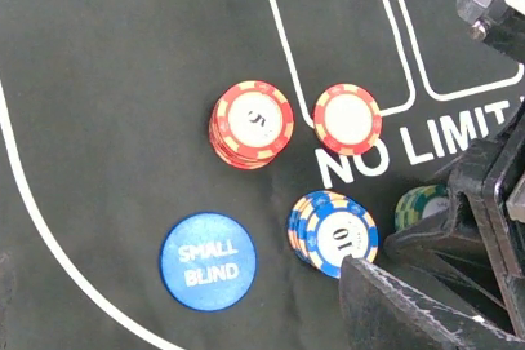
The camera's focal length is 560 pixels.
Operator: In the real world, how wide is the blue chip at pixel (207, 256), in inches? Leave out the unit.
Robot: 1.9
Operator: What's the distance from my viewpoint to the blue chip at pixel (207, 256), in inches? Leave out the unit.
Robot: 10.9
